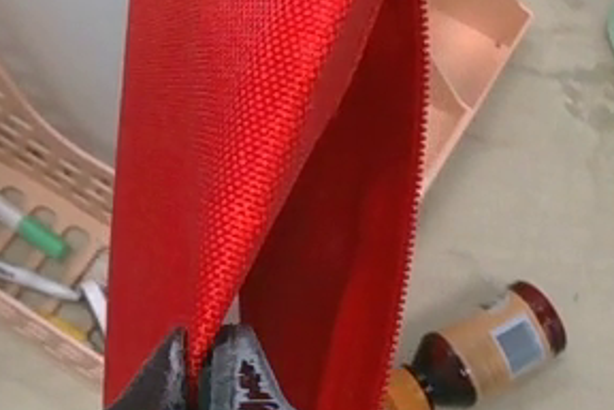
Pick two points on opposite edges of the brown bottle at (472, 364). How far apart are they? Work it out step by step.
Real size ≈ 4.0 cm
Endpoints: (450, 325), (491, 395)
Size in pixels = √((491 − 450)² + (395 − 325)²) = 81 px
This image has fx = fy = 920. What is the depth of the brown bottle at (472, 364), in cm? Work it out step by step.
Distance = focal length × real size ÷ size in pixels = 920 × 4.0 ÷ 81 = 45.4 cm
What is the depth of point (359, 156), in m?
0.172
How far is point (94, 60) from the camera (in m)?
0.461
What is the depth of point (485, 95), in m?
0.533
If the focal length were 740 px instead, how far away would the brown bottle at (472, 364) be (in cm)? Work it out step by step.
Distance = focal length × real size ÷ size in pixels = 740 × 4.0 ÷ 81 = 36.5 cm
